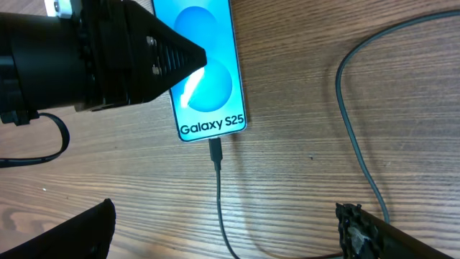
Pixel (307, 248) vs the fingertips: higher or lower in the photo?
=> lower
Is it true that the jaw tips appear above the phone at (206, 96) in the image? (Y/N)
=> N
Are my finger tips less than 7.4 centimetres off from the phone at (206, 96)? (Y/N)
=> N
